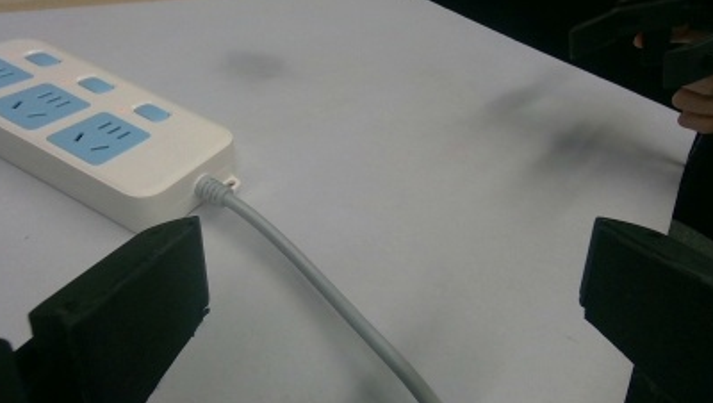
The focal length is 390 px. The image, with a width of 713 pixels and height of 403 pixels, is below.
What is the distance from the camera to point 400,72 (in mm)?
396

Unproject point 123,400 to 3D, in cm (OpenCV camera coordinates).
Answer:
(-3.7, 3.2, 6.1)

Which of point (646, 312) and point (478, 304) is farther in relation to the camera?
point (478, 304)

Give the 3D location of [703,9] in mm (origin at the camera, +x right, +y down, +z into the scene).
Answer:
(246, -136, 273)

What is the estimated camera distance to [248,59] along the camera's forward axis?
348 mm

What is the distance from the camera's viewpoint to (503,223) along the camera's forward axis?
255mm

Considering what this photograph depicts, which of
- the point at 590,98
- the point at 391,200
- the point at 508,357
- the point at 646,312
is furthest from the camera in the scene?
the point at 590,98

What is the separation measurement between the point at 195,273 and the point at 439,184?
21.3 cm

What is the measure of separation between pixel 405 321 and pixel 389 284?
0.071 ft

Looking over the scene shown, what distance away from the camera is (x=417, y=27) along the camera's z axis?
1.677 feet

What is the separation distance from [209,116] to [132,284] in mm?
233

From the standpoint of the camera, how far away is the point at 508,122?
1.201ft

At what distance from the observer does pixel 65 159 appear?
0.180 m

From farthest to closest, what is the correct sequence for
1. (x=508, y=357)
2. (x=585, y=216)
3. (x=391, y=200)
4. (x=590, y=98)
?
(x=590, y=98) > (x=585, y=216) > (x=391, y=200) > (x=508, y=357)

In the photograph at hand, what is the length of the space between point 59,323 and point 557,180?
32.6cm

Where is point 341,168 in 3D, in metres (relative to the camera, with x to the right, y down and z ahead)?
(-0.010, -0.022, 0.261)

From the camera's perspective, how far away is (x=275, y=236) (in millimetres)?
191

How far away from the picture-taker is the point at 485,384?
0.170m

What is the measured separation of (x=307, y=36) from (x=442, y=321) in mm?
339

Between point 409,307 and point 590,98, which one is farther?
point 590,98

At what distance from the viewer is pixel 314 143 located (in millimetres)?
276

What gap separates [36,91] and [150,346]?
21.7cm
